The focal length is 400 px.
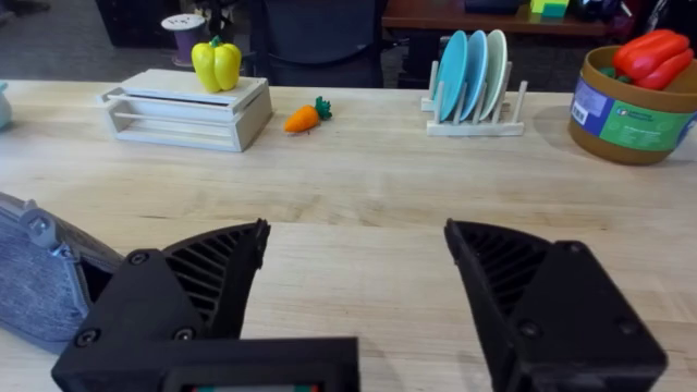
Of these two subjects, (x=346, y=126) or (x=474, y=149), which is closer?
(x=474, y=149)

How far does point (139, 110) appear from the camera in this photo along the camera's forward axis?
53.1 cm

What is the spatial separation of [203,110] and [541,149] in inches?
17.07

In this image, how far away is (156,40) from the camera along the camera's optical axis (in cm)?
314.5

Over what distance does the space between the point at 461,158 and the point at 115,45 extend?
3576 millimetres

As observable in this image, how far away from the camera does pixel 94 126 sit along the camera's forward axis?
22.02 inches

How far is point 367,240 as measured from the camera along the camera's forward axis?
38.9cm

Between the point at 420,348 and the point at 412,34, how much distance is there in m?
1.317

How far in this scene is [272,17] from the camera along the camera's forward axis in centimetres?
129.7

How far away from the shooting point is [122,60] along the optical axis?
3001mm

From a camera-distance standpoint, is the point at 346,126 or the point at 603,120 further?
the point at 346,126

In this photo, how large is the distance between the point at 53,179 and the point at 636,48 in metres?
0.697

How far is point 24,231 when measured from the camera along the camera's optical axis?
28.1 centimetres

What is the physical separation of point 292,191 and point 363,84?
41.41 inches

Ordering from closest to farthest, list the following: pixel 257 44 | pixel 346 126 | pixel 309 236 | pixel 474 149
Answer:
pixel 309 236 < pixel 474 149 < pixel 346 126 < pixel 257 44

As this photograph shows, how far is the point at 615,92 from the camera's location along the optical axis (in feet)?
1.418

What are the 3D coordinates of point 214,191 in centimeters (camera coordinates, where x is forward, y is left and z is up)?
(45.0, 15.7, -0.1)

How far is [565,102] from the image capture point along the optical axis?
59.8 cm

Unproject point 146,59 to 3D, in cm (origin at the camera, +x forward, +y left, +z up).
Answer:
(301.2, 156.3, 99.3)

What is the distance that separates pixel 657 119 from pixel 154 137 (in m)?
0.593

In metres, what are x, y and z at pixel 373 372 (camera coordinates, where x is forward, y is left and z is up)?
(0.289, -0.014, -0.133)

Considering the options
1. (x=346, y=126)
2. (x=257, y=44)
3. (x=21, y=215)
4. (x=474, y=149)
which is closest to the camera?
(x=21, y=215)

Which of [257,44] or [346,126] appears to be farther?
[257,44]
